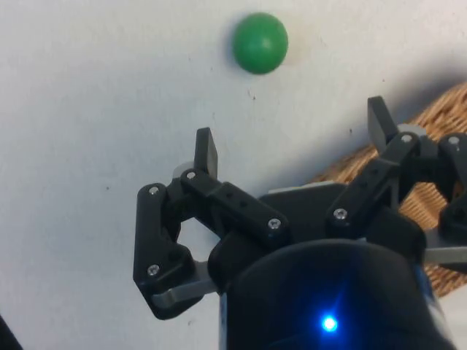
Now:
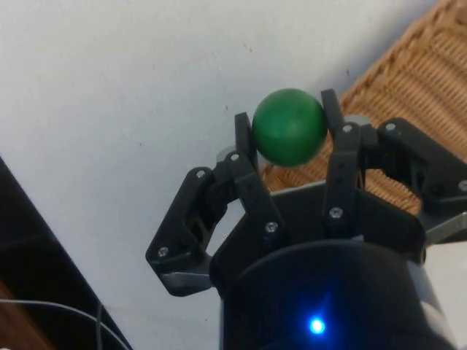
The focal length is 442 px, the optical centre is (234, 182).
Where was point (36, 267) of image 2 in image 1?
out of view
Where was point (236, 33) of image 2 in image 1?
[241, 81]
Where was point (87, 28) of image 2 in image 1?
[63, 54]
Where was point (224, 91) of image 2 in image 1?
[217, 139]
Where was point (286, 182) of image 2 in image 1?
hidden
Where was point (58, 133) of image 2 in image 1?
[3, 170]
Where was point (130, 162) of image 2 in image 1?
[92, 206]
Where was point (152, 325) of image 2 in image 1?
out of view
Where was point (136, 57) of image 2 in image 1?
[119, 94]
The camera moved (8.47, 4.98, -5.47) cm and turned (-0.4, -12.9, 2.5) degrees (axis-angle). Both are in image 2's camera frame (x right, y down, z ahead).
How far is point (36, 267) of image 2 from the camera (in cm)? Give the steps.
Same point in image 1: out of view, so can't triangulate
Depth ≈ 137.2 cm
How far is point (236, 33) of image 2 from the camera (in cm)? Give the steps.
Same point in image 1: (241, 81)
Lens distortion: small
With the camera's turn undone = (241, 81) rotated by (0.4, 12.9, -2.5) degrees = (338, 72)
Parallax in x = 338 - 236 = 102 px
Pixels from centre = 338 - 234 = 104 px
Depth = (focal length × move right - pixels from centre × move ahead) / parallax = (442 × 8.47 - 104 × (-5.47)) / 102 = (3743.74 - (-568.88)) / 102 = 4312.62 / 102 = 42.3 cm
